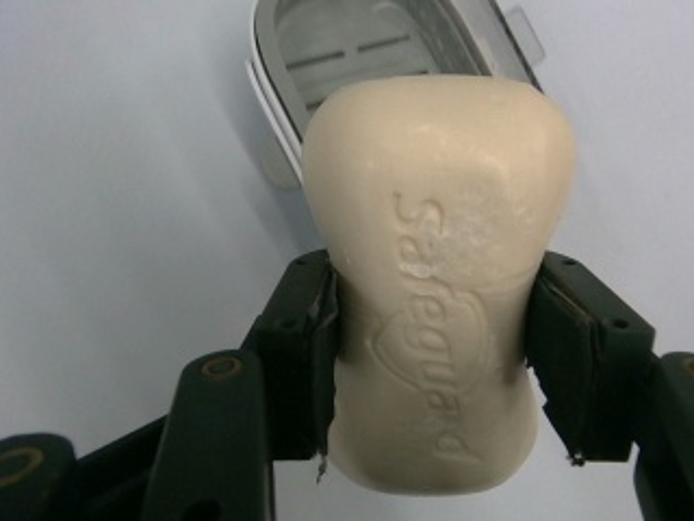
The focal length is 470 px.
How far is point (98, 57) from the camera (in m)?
0.197
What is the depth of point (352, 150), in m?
0.077
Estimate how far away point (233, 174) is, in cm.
20.1
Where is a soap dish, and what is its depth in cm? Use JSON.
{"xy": [330, 44], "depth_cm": 18.1}
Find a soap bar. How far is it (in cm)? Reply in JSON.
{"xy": [439, 153], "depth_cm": 7.6}
